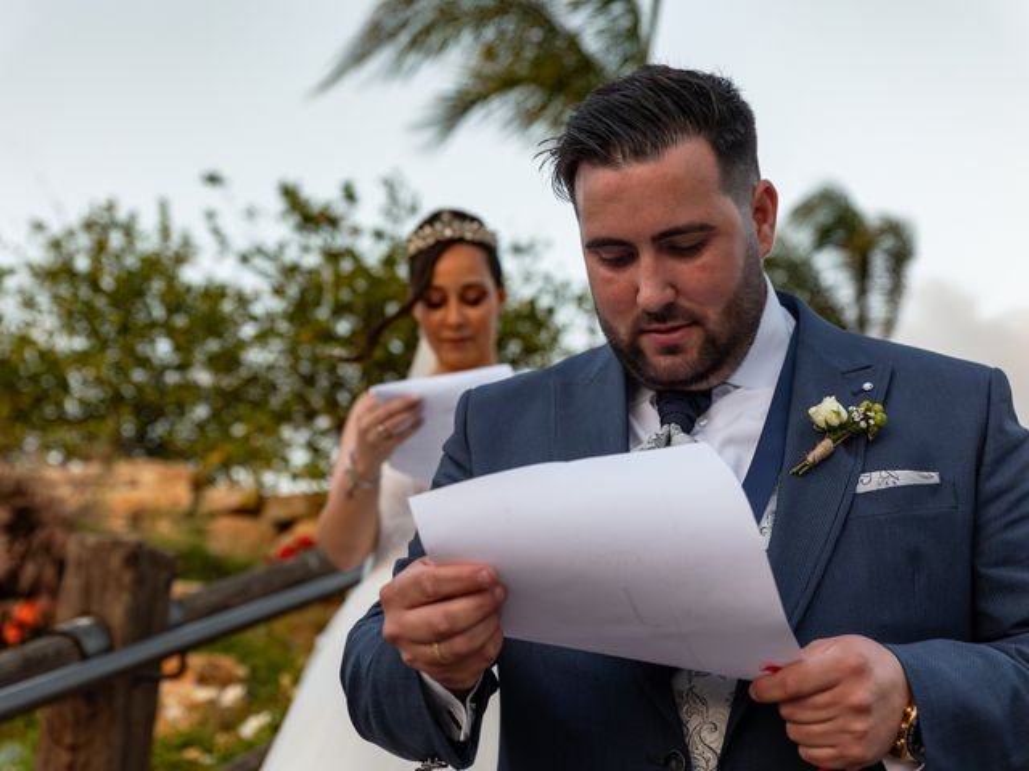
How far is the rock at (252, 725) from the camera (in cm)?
812.5
